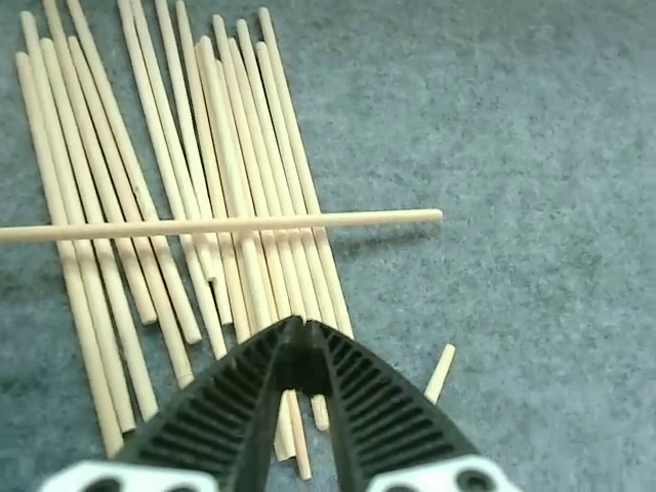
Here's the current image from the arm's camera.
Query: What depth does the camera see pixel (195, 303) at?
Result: Roughly 18.3 centimetres.
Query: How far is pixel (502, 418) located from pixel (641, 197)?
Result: It comes to 15.7 centimetres.
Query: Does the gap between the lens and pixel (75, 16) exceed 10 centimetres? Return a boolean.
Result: True
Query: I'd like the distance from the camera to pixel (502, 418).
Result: Roughly 18.9 centimetres from the viewpoint.
